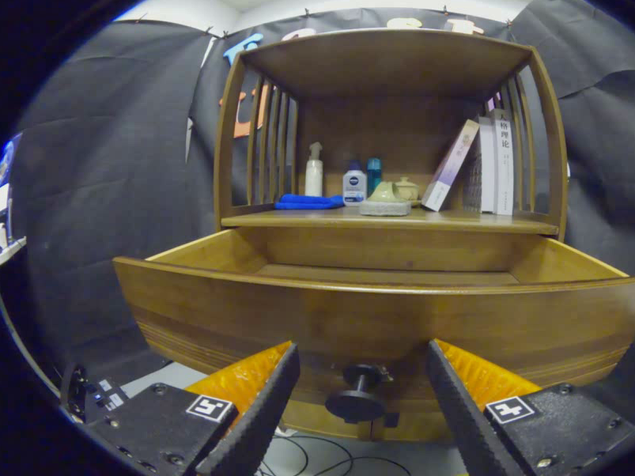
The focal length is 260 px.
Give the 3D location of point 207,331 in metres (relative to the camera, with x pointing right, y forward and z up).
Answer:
(-0.092, 0.177, -0.083)

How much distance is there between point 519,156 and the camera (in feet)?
1.159

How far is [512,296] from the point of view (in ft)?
0.349

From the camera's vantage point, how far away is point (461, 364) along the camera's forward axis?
98 millimetres

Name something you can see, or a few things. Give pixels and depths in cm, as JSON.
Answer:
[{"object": "drawer", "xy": [386, 317], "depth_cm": 13.0}]

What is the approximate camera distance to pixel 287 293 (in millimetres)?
144

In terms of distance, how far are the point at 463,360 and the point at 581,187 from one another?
1.093m

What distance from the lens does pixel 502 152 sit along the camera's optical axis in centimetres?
38.5

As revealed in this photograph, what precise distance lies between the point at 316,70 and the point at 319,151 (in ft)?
0.865

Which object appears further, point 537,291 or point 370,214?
point 370,214

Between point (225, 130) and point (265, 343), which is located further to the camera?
point (225, 130)

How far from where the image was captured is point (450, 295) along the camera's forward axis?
117mm

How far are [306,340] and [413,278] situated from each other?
30.3 centimetres

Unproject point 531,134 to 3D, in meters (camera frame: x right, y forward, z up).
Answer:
(0.371, 0.298, 0.227)

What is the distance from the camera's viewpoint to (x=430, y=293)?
0.394 feet

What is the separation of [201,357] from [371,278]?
31.0 cm

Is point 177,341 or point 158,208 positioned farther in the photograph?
point 158,208

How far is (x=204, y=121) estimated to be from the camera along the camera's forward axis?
3.491ft
